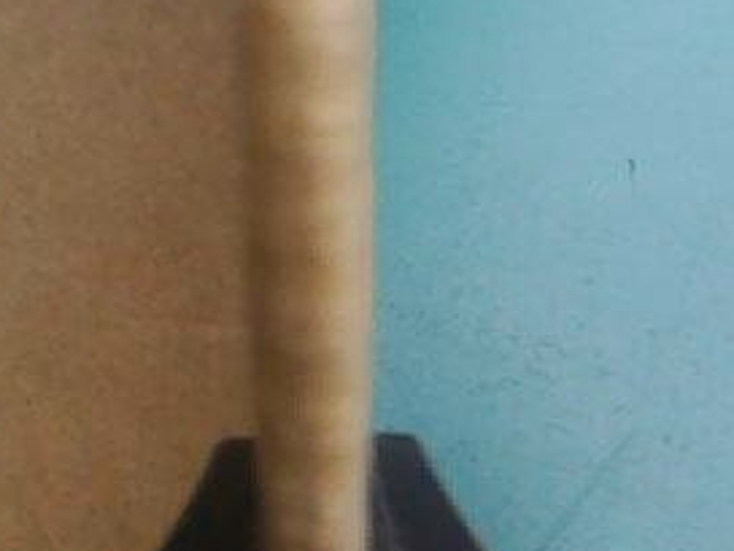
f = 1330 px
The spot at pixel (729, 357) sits 41.2 centimetres from the camera.
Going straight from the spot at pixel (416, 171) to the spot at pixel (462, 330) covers 5.6 centimetres.
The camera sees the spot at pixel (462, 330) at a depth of 42.1 centimetres.
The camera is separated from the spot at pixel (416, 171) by 43.9 centimetres.
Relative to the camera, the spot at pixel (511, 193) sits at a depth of 43.4 centimetres.
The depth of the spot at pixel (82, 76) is 15.5 centimetres.
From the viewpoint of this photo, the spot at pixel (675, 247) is 42.4 centimetres away.
